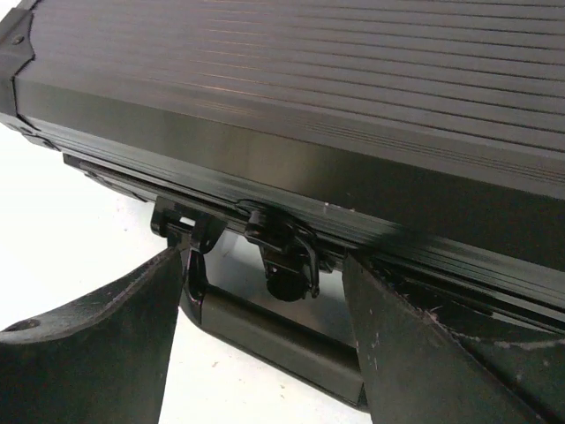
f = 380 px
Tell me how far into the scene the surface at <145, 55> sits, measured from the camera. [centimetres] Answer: 13.7
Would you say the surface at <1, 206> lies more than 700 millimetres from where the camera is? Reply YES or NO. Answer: NO.
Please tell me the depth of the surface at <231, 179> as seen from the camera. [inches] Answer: 4.8
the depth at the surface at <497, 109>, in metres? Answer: 0.095
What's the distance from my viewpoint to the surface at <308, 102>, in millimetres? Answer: 110
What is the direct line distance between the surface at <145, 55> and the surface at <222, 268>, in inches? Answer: 5.0
